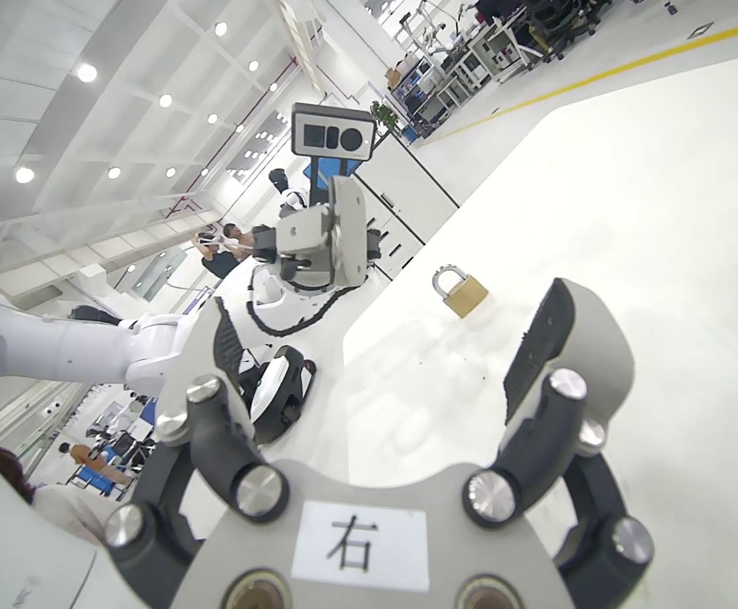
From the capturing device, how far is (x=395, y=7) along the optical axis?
5.074m

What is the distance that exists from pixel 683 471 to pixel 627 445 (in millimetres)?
27

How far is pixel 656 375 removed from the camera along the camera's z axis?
0.583 ft

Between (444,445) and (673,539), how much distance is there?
0.160 metres

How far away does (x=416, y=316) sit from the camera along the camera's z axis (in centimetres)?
45.6

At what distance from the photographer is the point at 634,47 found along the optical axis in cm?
201.9

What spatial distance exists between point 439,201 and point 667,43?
1786 millimetres

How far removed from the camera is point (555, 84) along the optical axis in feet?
9.176

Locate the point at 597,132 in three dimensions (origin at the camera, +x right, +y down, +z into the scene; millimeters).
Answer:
(296, -220, 375)

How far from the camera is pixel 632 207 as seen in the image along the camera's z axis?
26.4 centimetres

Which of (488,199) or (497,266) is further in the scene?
(488,199)

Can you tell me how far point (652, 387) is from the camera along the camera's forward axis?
0.176 m

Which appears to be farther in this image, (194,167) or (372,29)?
(194,167)

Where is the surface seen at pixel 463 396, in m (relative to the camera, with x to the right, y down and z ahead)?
(0.088, 0.083, 0.292)

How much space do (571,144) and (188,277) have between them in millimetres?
6336

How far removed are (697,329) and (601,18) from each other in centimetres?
498.0

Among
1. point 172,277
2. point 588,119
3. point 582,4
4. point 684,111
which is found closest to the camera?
point 684,111

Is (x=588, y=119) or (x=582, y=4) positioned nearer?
(x=588, y=119)

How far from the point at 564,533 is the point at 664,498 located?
5.2cm

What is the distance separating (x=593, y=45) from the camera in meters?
2.720

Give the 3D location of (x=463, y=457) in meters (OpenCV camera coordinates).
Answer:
(0.075, 0.119, 0.251)

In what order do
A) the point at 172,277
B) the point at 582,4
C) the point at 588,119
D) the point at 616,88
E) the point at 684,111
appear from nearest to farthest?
the point at 684,111, the point at 588,119, the point at 616,88, the point at 582,4, the point at 172,277

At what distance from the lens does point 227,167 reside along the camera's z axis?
226.50 inches
